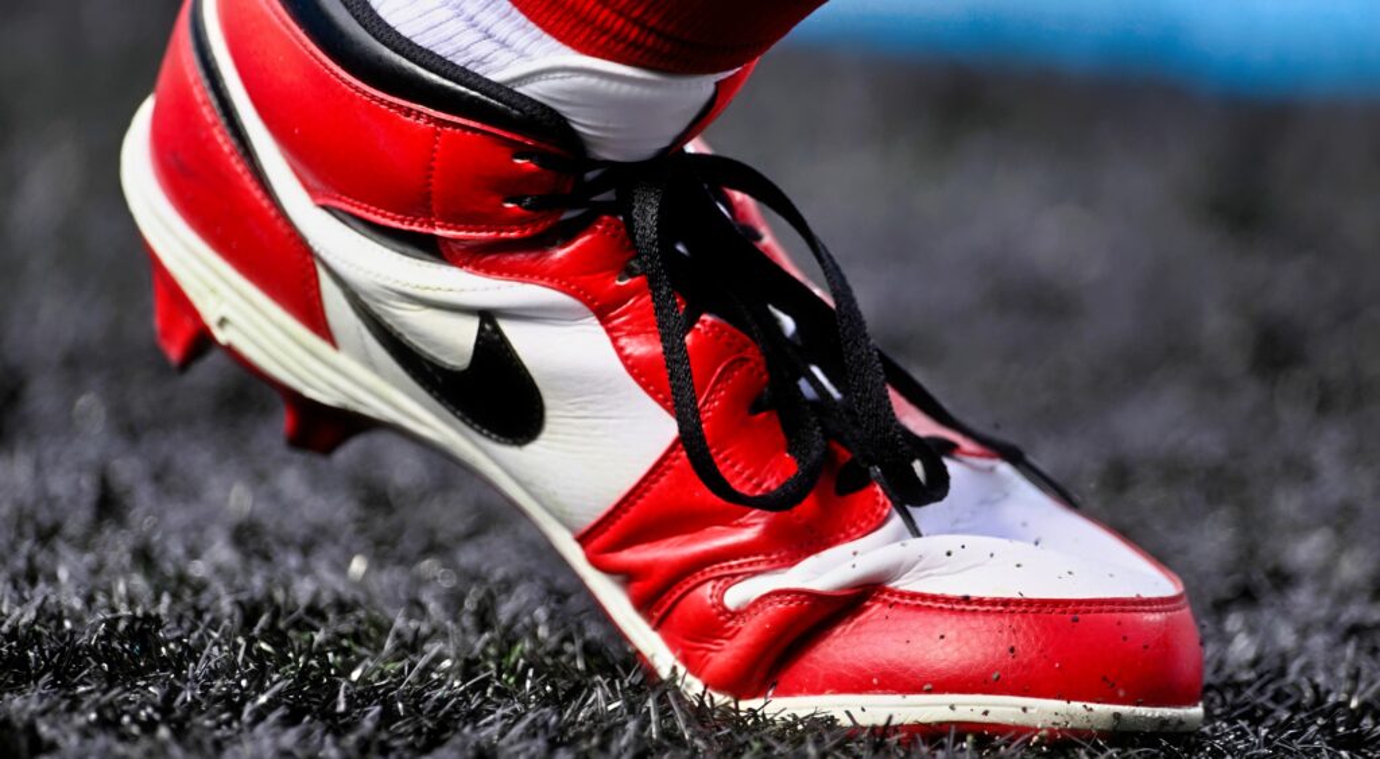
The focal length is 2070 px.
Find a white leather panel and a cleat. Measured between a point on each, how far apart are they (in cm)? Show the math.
White leather panel: pixel (981, 549), depth ≈ 46.7 cm
Cleat: pixel (177, 322), depth ≈ 55.1 cm
Offset in the image plane ≈ 20.9 cm
Depth offset = 55.1 - 46.7 = 8.4 cm
Straight-line distance = √(offset in the image plane² + depth offset²) = √(20.9² + 8.4²) = 22.5 cm
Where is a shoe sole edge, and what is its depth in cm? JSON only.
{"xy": [403, 413], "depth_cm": 51.4}
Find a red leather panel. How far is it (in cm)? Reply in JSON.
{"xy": [1007, 651], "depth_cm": 45.2}
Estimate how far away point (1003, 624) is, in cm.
45.5
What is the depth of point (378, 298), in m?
0.49
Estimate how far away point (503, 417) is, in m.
0.49
